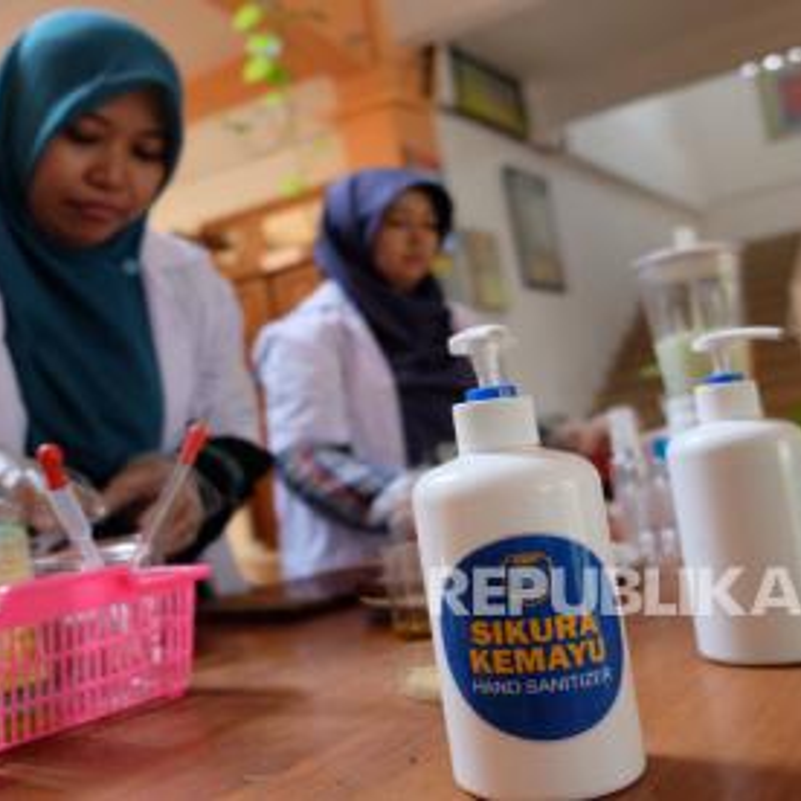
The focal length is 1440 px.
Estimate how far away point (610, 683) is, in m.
0.64
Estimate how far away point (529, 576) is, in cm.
62.7
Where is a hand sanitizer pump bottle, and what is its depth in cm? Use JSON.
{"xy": [750, 523], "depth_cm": 78.1}
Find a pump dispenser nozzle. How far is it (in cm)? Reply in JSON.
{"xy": [726, 343], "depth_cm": 81.1}
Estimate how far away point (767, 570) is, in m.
0.78
